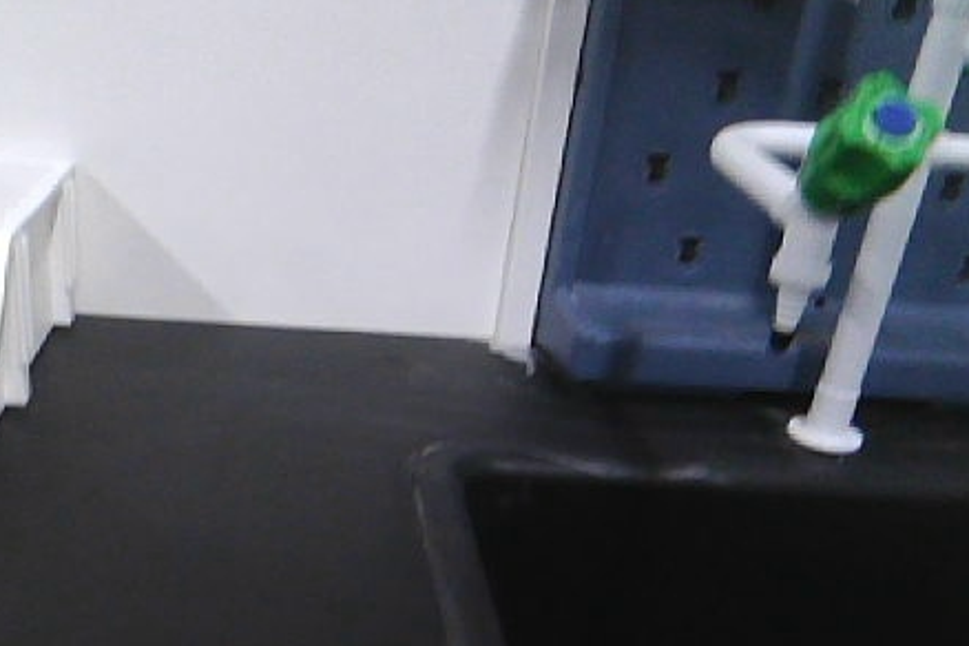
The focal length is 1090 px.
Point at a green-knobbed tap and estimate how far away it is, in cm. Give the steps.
Pixel: (852, 202)
Endpoints: (828, 115), (899, 182)
Size in pixels = √((899 - 828)² + (182 - 115)²) = 98 px
True size ≈ 3.9 cm
Depth = focal length × true size / size in pixels = 1090 × 3.9 / 98 = 43.4 cm
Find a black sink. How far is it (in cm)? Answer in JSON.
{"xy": [740, 622], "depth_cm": 68.8}
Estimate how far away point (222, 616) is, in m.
0.49
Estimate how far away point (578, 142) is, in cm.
74.5
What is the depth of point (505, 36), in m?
0.74
